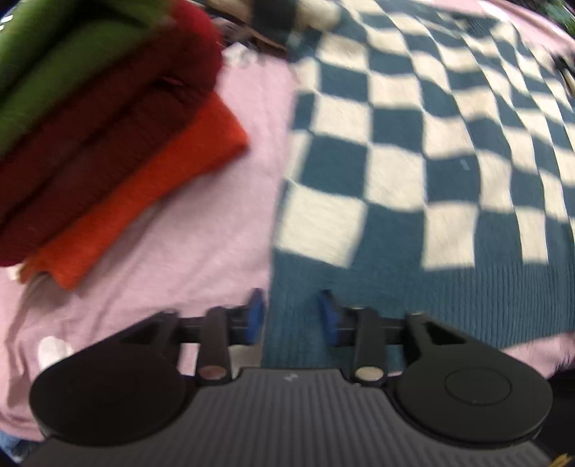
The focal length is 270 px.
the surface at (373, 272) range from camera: 18.4 centimetres
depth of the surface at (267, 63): 25.0 centimetres
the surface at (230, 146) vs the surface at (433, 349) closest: the surface at (433, 349)
